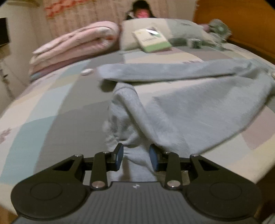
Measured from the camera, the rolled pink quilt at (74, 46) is 31.1 in away.
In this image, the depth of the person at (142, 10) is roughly 37.5 in.
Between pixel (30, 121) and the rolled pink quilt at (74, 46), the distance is 28.4 in.
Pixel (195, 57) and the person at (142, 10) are 35.8 in apart.
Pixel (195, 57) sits 20.7 in from the camera.
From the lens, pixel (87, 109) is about 12.4 in away.
